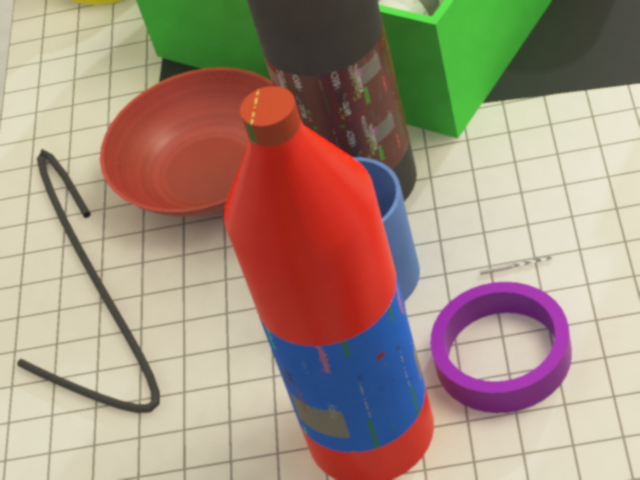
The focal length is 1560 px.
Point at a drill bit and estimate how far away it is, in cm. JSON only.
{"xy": [513, 265], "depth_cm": 112.9}
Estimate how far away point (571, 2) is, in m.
1.304
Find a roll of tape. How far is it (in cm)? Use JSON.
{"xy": [510, 389], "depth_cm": 103.2}
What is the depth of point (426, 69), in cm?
118.4
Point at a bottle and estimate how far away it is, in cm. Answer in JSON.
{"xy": [327, 295], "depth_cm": 88.7}
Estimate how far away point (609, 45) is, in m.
1.261
